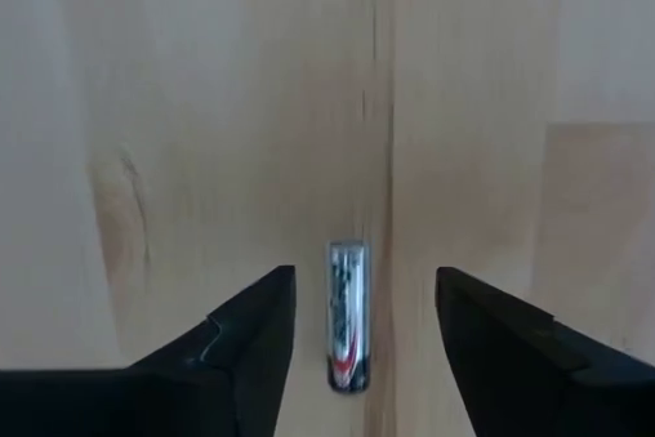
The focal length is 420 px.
So how far away from us is the silvery battery in this picture? Tell me briefly.
12.6 cm, roughly.
How wide is the silvery battery, so I know how far to open the claw? Tell me briefly.
About 1.2 cm, judging by the image.
Please, the length of the silvery battery? Tell me briefly.
Approximately 4.9 cm.
